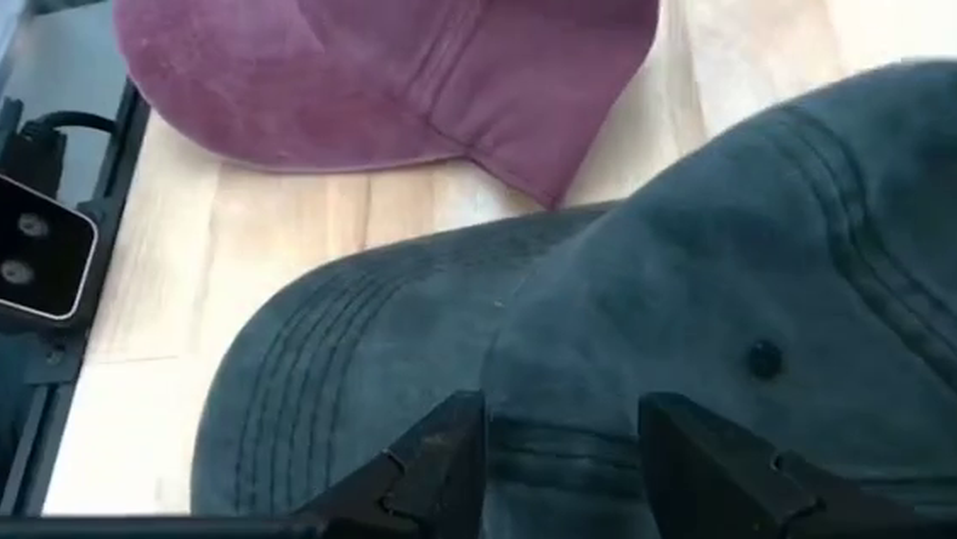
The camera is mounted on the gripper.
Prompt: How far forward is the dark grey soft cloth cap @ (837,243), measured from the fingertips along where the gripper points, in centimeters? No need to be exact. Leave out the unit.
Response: 2

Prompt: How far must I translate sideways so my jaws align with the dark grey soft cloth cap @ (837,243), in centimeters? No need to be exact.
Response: right by 6

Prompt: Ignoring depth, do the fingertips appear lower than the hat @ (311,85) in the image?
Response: yes

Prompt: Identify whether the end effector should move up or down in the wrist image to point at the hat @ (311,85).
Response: up

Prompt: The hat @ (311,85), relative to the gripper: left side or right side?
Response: left

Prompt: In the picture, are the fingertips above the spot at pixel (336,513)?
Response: yes

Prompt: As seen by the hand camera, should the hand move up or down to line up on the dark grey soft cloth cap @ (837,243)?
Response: up

